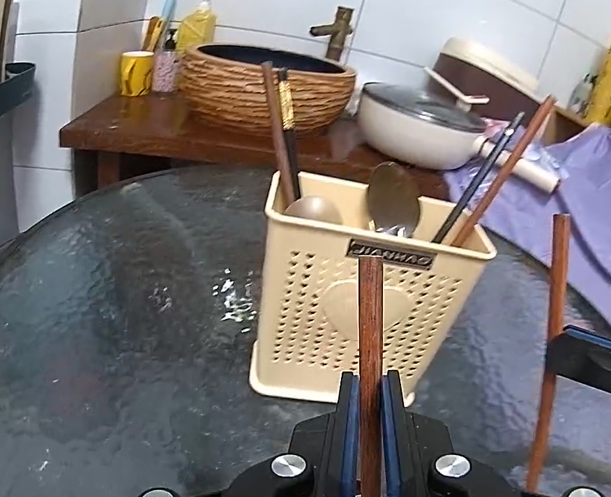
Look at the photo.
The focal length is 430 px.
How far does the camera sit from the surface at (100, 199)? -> 526 mm
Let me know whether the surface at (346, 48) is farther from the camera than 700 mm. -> yes
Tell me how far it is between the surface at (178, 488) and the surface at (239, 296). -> 209 mm
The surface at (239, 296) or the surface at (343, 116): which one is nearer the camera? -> the surface at (239, 296)
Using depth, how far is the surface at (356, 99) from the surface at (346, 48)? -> 153 mm
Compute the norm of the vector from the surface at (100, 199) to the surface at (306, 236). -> 400 mm
